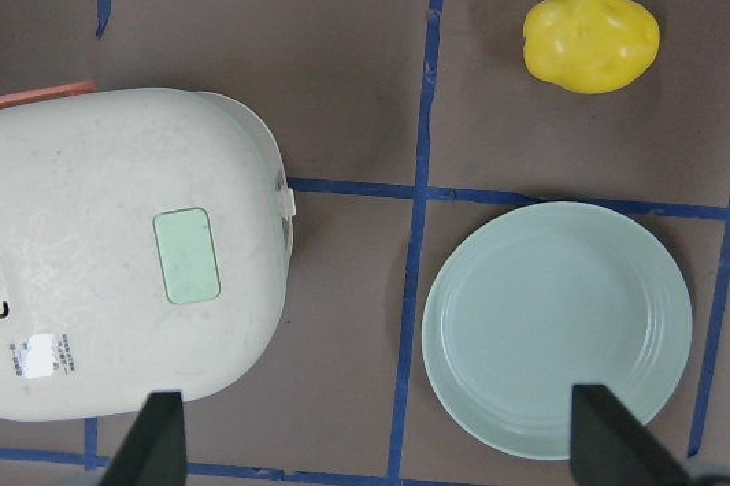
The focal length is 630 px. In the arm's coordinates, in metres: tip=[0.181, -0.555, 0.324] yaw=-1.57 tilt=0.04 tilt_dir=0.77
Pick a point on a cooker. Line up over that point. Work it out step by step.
Cooker: at (91, 253)
Spot straight below the gripper: (354, 219)
Gap right in the picture ≈ -0.127 m
Gap up in the picture ≈ 0.012 m (as if seen from straight overhead; perspective puts the point's pixel below the landing spot)
Picture right, in the arm's axes = (cos(yaw), sin(yaw)) = (cos(-1.57), sin(-1.57)) = (0.001, -1.000)
Picture up, in the arm's axes = (-sin(yaw), cos(yaw)) = (1.000, 0.001)
Move = gap right · picture right + gap up · picture up = -0.127 · (0.001, -1.000) + 0.012 · (1.000, 0.001) = (0.012, 0.127) m
New position = tip + move = (0.181, -0.555) + (0.012, 0.127) = (0.193, -0.428) m
Distance to move = √(0.012² + 0.127²) = 0.128 m
Lined up before the move (within 0.02 m)? 0.128 ≥ 0.02, so no
